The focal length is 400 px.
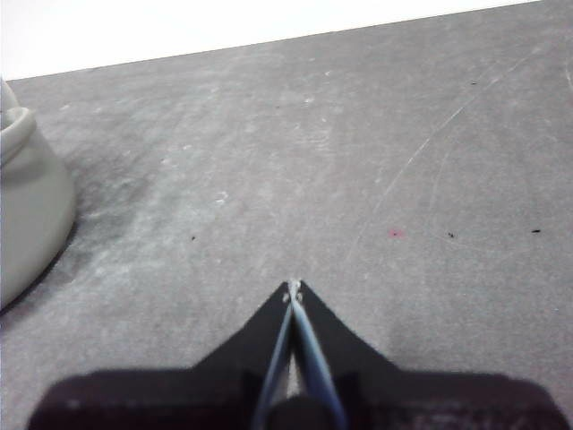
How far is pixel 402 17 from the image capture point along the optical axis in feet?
2.230

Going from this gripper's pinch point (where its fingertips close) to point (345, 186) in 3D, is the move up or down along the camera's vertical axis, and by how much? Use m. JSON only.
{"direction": "up", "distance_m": 0.049}

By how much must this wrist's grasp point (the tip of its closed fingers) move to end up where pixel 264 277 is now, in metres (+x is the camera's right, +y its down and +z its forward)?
(-0.020, 0.018, 0.144)

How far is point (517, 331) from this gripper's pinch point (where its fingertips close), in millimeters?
146

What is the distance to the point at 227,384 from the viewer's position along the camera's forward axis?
0.054 m

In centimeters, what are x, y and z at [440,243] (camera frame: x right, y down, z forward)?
(9.9, 2.0, 27.1)

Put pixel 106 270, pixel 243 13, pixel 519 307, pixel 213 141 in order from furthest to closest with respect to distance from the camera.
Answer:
1. pixel 243 13
2. pixel 213 141
3. pixel 106 270
4. pixel 519 307

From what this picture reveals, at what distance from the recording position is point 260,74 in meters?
0.595

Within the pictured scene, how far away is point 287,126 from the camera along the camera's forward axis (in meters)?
0.448

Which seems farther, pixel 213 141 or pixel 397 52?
pixel 397 52

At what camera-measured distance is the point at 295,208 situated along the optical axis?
1.085ft

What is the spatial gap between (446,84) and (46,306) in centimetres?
44.1

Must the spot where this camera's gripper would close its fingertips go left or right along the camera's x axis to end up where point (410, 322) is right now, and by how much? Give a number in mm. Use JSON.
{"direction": "right", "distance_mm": 66}

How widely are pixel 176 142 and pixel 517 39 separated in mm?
447

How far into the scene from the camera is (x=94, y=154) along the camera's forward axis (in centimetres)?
48.4

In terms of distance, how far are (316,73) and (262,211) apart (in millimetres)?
302

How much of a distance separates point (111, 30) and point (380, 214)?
70.1cm

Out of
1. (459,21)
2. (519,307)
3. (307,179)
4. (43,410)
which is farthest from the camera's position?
(459,21)

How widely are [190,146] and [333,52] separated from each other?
0.292 metres

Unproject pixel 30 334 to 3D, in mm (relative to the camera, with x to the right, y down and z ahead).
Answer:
(-178, 82, 275)

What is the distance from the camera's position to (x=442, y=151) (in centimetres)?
35.4

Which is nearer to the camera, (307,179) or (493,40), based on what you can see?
(307,179)

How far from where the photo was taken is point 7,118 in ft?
0.895

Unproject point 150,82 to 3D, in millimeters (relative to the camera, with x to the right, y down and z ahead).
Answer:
(-232, -213, 660)

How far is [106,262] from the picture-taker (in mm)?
321

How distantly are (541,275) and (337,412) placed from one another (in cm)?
21.5

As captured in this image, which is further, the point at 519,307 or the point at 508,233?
the point at 508,233
